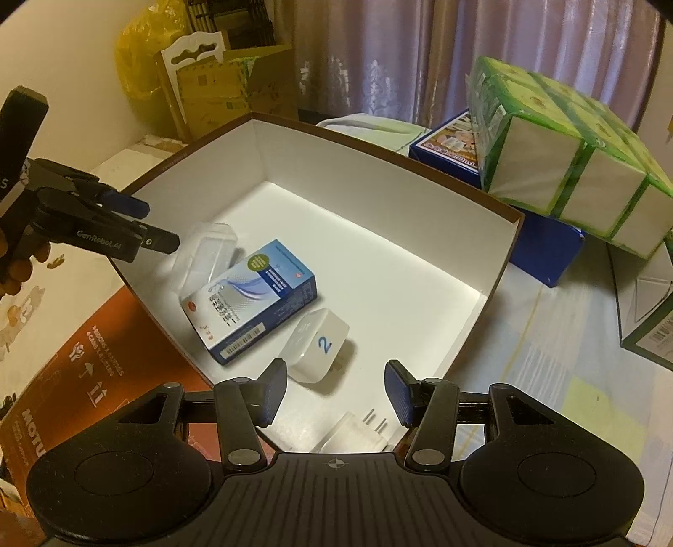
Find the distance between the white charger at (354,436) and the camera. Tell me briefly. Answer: Roughly 0.23 metres.
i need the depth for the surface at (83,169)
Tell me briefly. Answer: Close to 1.04 metres.
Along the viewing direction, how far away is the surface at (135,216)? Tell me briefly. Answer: I'd say 0.26 metres.
